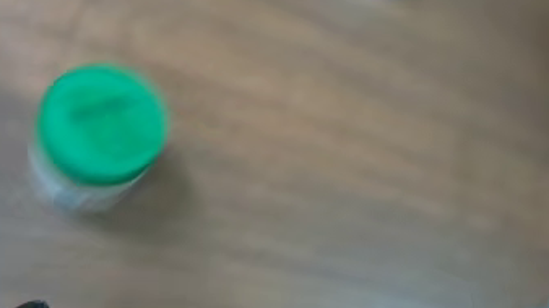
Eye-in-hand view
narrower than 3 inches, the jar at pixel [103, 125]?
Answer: Yes
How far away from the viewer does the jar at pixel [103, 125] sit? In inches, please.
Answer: 11 inches
